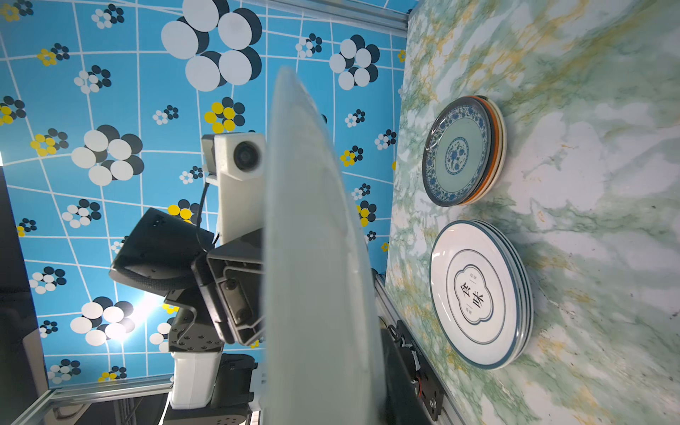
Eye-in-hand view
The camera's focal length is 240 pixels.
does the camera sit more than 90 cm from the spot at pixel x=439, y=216 Nope
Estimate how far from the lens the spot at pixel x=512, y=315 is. 28.0 cm
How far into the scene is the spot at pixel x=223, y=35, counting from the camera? 58.1 cm
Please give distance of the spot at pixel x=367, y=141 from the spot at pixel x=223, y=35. 43.8 cm
